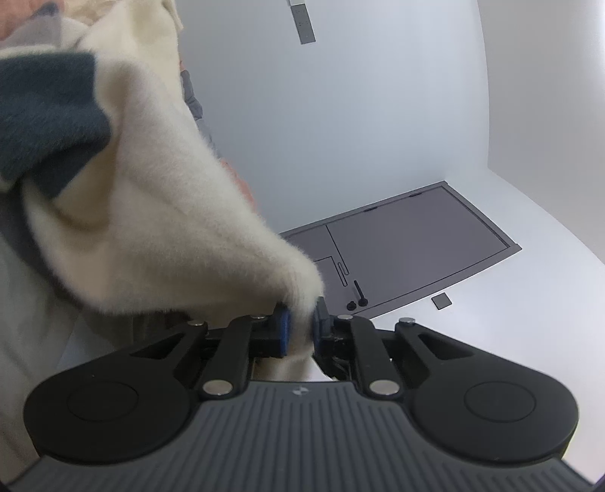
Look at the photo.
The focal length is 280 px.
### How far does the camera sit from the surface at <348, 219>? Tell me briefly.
The depth is 2.13 metres.

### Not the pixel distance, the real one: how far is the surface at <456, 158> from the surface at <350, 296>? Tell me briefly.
The distance is about 1.50 metres.

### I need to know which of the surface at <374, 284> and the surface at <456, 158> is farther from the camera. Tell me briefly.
It would be the surface at <456, 158>.

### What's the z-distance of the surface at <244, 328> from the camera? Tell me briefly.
Close to 0.09 metres.

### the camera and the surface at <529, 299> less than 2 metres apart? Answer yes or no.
Yes

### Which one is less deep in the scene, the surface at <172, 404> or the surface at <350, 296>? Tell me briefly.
Going with the surface at <172, 404>.

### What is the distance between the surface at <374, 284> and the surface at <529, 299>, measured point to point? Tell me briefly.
About 0.94 metres apart.

